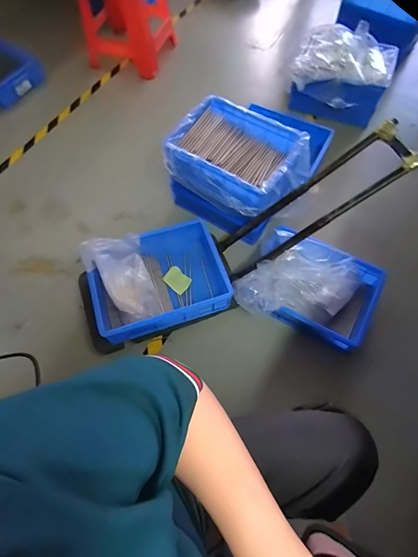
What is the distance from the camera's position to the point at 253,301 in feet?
3.406

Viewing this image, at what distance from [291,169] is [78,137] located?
1.074 meters

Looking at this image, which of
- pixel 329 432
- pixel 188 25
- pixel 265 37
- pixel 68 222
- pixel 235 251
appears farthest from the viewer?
pixel 265 37

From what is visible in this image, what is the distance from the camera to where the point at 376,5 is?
4.631ft

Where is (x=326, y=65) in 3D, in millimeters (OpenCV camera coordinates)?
(470, -852, 1313)

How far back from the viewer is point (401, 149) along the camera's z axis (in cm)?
85.8

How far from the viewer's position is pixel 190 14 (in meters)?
1.830

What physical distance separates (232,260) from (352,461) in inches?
35.33

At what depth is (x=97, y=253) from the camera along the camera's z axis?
93.4 centimetres

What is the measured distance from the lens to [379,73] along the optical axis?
1.265m

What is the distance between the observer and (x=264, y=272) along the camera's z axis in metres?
1.039

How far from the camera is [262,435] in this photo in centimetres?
50.6

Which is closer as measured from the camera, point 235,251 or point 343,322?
point 343,322

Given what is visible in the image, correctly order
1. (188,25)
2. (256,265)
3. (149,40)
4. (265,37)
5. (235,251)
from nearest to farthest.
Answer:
(256,265)
(235,251)
(149,40)
(188,25)
(265,37)

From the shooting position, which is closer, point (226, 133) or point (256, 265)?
point (256, 265)

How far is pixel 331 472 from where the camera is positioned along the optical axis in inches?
18.14

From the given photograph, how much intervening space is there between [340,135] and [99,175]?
1.103 m

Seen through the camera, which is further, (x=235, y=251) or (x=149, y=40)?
(x=149, y=40)

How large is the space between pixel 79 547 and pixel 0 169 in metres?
1.663

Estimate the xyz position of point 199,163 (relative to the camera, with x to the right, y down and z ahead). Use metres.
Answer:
(-0.032, -0.376, 1.075)

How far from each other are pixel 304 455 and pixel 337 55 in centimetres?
145.9

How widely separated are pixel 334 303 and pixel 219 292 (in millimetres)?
378

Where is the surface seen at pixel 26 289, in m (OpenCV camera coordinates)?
(-0.665, 0.041, 1.193)
